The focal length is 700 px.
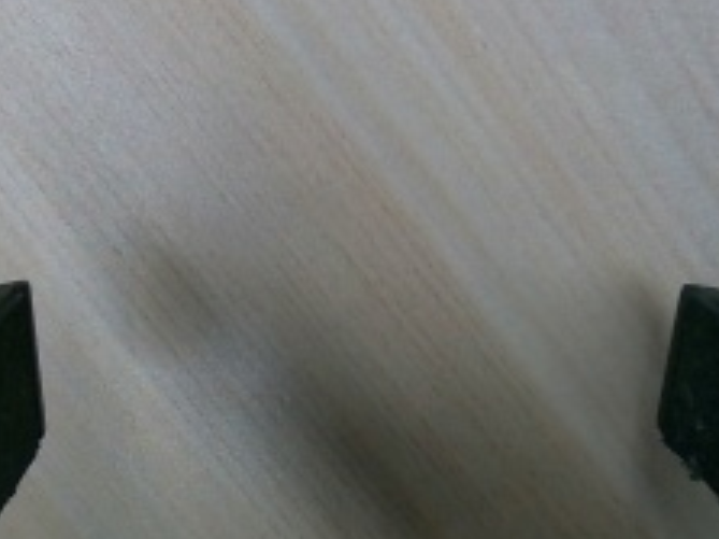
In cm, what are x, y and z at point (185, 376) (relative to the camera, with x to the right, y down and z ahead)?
(-2.9, 1.8, 11.5)

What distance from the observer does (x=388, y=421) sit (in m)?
0.114

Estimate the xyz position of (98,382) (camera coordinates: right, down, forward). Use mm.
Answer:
(-45, 19, 116)

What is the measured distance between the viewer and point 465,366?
0.111m

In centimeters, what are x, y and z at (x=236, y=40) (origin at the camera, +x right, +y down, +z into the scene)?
(-1.8, -3.4, 10.3)

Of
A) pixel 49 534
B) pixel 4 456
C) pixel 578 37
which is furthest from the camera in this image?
pixel 49 534

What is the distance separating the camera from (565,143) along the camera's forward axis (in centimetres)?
10.4

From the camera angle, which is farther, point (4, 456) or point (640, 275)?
point (640, 275)

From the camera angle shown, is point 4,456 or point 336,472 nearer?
point 4,456

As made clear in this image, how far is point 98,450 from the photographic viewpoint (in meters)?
0.118

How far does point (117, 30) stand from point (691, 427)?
0.097 metres

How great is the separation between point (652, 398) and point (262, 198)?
0.067m

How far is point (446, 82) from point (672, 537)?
7.9cm

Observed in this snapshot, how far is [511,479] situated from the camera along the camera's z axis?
11.5cm

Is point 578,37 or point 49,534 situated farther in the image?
point 49,534

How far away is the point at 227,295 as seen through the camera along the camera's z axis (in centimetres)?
11.1

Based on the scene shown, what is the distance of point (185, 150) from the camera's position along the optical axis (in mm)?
107

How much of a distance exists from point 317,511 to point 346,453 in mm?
12

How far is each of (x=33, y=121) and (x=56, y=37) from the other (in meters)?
0.014

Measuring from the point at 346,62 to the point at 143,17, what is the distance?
0.104 feet

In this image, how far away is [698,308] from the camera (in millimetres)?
87

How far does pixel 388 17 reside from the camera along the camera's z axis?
3.99 inches

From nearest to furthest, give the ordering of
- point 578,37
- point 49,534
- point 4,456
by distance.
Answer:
point 4,456
point 578,37
point 49,534
